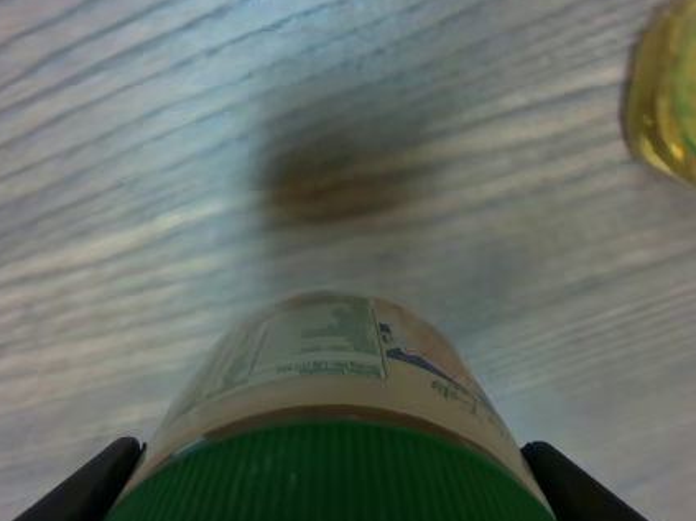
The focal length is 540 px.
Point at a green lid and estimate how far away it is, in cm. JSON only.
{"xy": [318, 495], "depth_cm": 5.9}
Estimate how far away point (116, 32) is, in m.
0.166
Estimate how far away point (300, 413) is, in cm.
7.0
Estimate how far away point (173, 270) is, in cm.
19.1
